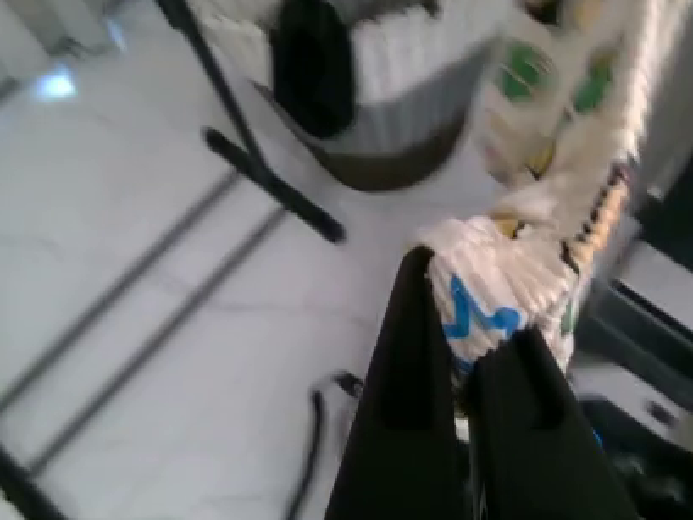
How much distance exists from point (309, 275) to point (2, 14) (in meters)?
0.864

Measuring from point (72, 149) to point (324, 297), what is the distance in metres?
0.701

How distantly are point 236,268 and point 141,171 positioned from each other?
34.0 cm

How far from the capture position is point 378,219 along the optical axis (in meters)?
1.124

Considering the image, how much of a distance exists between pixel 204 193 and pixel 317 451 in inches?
23.36

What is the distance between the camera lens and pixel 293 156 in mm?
1211

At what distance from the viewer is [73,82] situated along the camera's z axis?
4.566 feet

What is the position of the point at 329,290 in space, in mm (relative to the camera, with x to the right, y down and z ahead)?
(-29, 60, 1076)

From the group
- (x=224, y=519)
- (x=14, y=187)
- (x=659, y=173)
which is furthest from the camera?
(x=14, y=187)

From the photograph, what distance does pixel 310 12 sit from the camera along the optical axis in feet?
2.309

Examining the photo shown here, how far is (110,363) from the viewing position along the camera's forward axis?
1.080 m

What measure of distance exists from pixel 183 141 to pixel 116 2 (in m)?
0.467

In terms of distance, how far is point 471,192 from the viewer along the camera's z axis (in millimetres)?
1118

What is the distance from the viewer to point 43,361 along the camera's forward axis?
109.9cm

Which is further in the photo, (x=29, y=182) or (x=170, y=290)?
(x=29, y=182)

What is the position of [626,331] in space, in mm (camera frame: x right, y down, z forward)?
(261, 66, 486)

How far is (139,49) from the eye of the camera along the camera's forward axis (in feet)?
4.616

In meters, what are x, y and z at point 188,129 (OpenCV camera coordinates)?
(-0.351, -0.294, 1.287)

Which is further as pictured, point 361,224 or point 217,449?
point 361,224

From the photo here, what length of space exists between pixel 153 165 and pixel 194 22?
53.6cm

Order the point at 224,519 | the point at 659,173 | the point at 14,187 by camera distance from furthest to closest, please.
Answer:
the point at 14,187 > the point at 659,173 > the point at 224,519

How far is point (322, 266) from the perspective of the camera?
1100 mm

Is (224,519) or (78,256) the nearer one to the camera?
(224,519)
